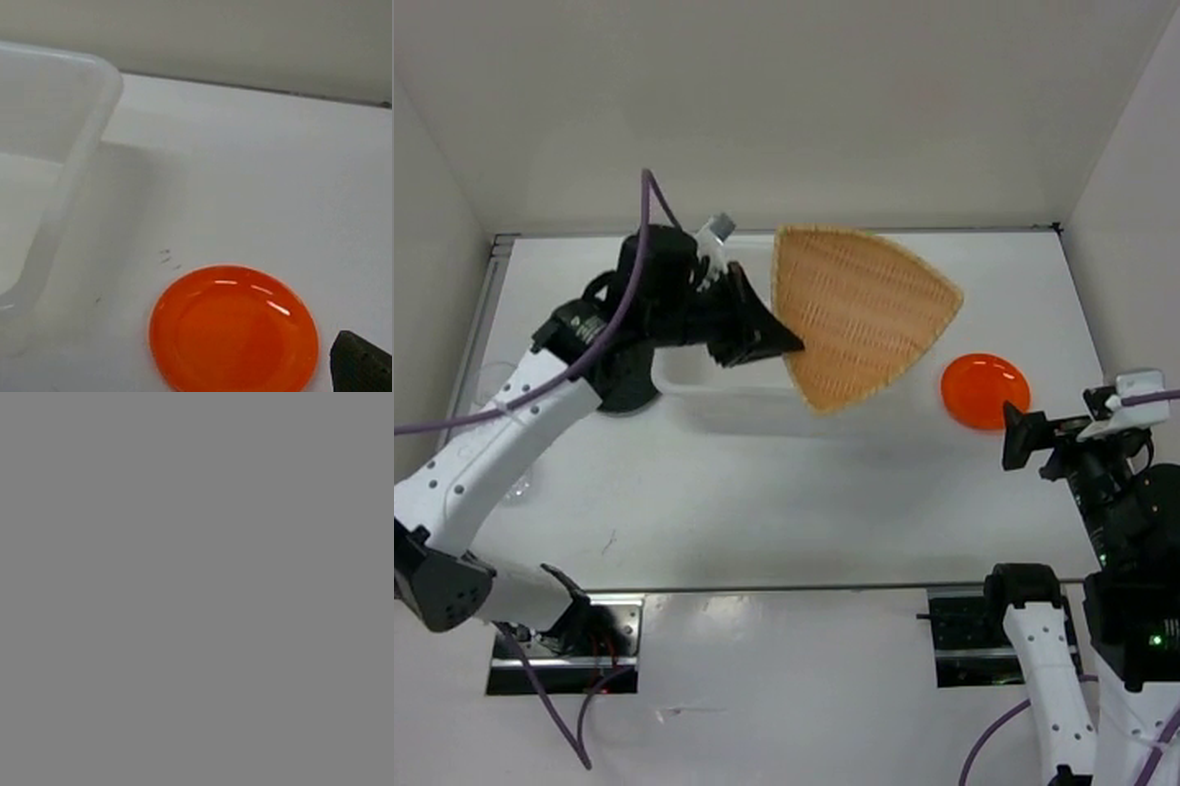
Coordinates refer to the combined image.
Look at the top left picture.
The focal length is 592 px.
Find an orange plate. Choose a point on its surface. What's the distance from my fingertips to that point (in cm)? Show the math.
Where the fingertips would meet: at (158, 341), depth ≈ 14.9 cm
Orange plate: at (231, 338), depth ≈ 53.6 cm
Ahead = object depth − fingertip depth = 53.6 − 14.9 = 38.7 cm
Right of the fingertips ≈ 5.1 cm
Down from the fingertips ≈ 4.7 cm
Total distance = √(ahead² + right² + down²) = √(38.7² + 5.1² + 4.7²) = 39.3 cm
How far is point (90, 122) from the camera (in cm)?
52.0
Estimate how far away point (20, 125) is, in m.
0.630
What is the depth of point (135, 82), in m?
0.754
